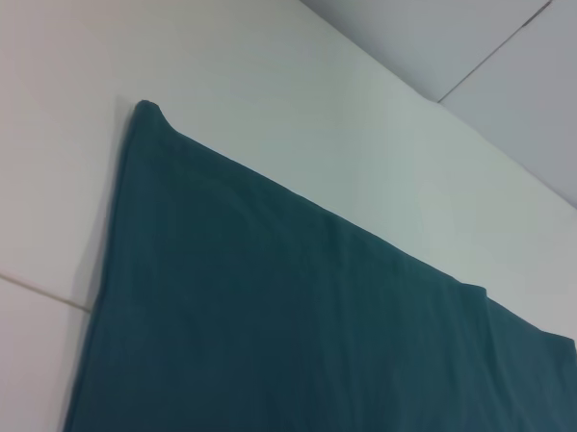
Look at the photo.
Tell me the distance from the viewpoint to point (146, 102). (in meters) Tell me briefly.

The range from the camera to point (146, 102) is 0.423m.

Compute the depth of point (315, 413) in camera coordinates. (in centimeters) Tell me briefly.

In camera coordinates, point (315, 413) has a depth of 35.0cm.

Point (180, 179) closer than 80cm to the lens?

yes

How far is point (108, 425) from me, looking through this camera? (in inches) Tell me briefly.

The camera sees point (108, 425) at a depth of 10.4in.

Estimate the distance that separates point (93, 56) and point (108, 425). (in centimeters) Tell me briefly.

In the real scene, point (93, 56) and point (108, 425) are separated by 26.9cm, point to point.

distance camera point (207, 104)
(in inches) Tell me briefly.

From the viewpoint of this photo, point (207, 104) is 19.0in away.

